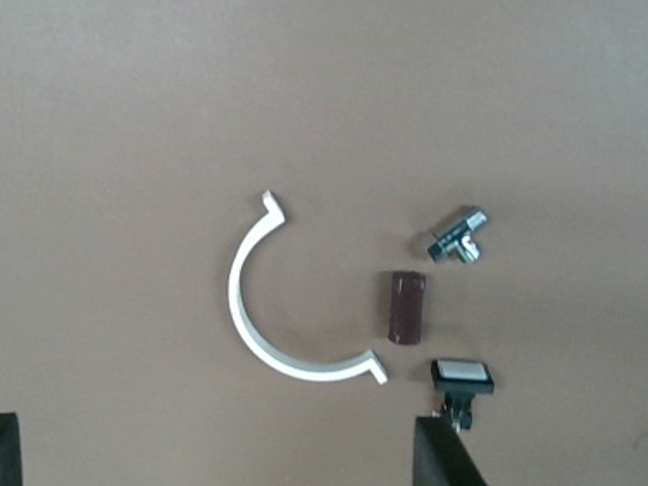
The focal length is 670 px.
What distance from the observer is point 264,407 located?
25.33 inches

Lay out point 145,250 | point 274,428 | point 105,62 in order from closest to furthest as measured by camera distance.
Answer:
point 105,62, point 145,250, point 274,428

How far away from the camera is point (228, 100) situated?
0.58m

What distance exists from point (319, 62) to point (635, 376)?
40.2cm

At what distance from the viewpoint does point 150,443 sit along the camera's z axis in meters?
0.65

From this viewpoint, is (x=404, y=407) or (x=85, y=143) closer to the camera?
(x=85, y=143)

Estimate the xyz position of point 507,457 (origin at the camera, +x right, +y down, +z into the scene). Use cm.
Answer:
(17.0, 20.0, 65.7)

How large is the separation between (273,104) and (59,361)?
0.32 meters

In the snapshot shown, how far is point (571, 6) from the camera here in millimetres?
566

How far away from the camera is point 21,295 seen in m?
0.62

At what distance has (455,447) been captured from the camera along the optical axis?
0.462 ft

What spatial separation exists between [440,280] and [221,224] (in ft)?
0.67

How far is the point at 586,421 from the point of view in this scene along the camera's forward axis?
65.0cm

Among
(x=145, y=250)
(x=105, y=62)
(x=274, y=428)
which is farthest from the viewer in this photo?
(x=274, y=428)

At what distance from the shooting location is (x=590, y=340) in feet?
2.07

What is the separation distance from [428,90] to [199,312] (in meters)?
0.29

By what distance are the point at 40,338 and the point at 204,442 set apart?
0.614 ft

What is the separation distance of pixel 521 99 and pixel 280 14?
219 millimetres

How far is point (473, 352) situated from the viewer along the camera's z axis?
0.63 m

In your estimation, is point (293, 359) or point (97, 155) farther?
point (293, 359)

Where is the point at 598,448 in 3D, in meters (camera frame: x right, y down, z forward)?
(0.253, 0.190, 0.656)

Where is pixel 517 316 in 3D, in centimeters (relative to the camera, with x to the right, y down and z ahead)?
(17.3, 6.5, 62.6)

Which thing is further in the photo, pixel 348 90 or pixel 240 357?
pixel 240 357
